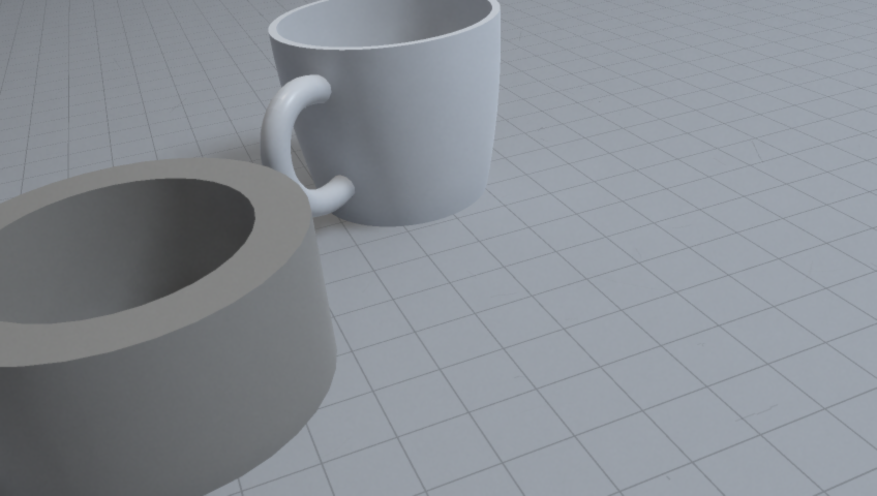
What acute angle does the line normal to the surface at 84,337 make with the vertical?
0 degrees

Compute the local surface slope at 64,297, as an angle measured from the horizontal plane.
90 degrees

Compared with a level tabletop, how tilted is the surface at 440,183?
80 degrees

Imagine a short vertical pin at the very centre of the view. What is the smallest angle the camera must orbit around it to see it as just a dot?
60 degrees

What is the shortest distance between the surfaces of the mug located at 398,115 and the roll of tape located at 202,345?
0.8 cm

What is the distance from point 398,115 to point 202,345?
12.5 cm

